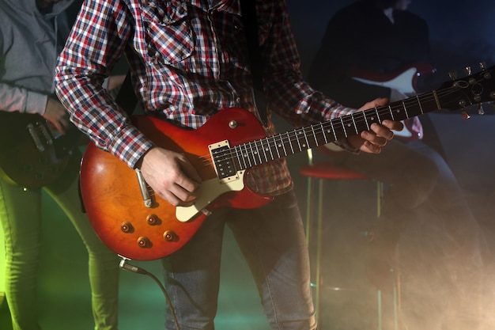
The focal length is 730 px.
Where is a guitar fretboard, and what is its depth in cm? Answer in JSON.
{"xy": [325, 132], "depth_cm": 148.8}
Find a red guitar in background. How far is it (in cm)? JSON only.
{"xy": [401, 85], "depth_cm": 190.6}
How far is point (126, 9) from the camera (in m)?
1.480
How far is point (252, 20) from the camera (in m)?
1.592
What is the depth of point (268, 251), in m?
1.523
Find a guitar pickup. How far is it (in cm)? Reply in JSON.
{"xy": [223, 161], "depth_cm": 149.5}
